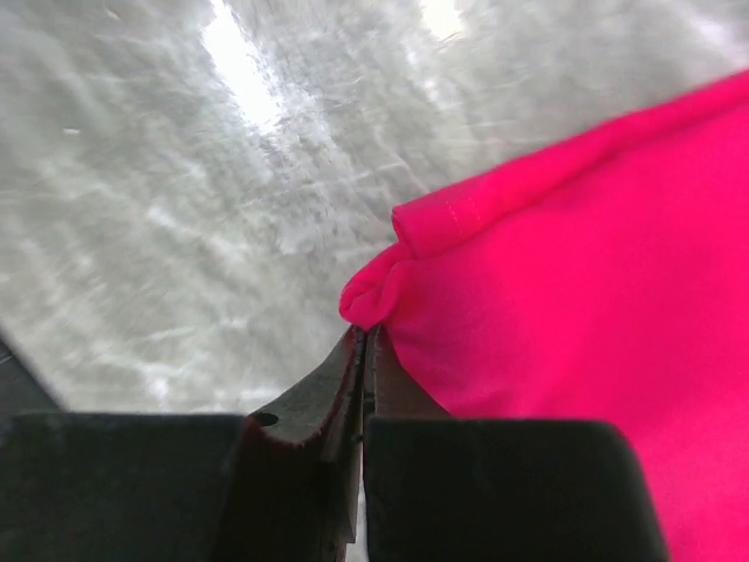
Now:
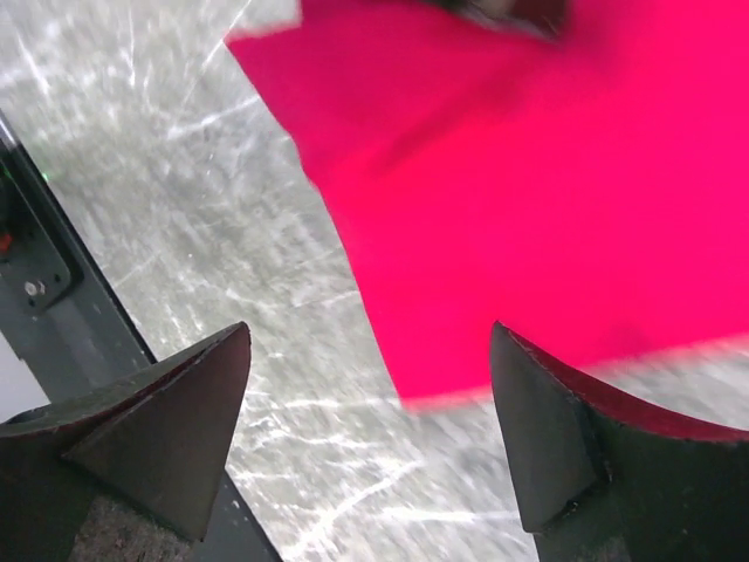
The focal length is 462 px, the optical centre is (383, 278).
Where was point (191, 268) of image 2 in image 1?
[73, 158]
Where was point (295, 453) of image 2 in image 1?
hidden
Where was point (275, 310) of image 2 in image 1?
[245, 255]
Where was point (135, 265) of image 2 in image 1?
out of view
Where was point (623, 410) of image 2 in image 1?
on the gripper
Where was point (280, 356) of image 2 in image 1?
[242, 326]
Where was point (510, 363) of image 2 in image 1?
on the gripper
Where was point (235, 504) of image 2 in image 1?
hidden
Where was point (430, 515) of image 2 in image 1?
hidden
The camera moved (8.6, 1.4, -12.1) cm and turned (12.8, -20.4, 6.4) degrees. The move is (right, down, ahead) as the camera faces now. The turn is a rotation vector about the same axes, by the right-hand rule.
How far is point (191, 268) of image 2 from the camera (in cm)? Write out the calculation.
Match in image 1: (73, 158)
Lens distortion: small
Without the rotation = (73, 158) rotated by (-12.8, 20.4, -6.4) degrees = (273, 295)
Shift in x = 273 − 191 = 82 px
Pixels from centre = 273 − 383 = -110 px
Depth = (focal length × move right − pixels from centre × move ahead) / shift = (462 × 8.6 − (-110) × (-12.1)) / 82 = (3973.2 − 1331) / 82 = 2642.2 / 82 = 32.2 cm
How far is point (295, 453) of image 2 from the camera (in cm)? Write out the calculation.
Match in image 1: hidden, so can't triangulate
Depth ≈ 32.5 cm
